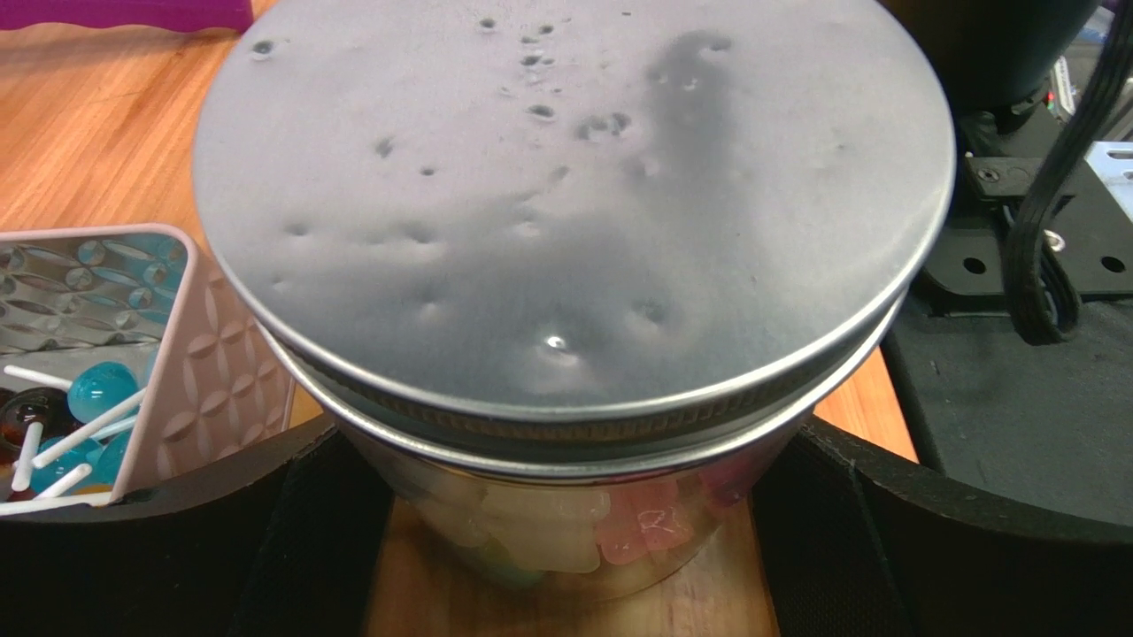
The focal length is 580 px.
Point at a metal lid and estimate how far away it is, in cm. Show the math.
Location: (572, 209)
Edge pixels: (200, 211), (944, 211)
Size in pixels = 944 - 200 = 744 px
Physical size ≈ 7.7 cm
Distance from the camera = focal length · physical size / size in pixels = 580 · 7.7 / 744 = 6.0 cm
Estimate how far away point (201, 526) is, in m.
0.071
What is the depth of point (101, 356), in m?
0.155
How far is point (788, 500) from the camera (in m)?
0.121
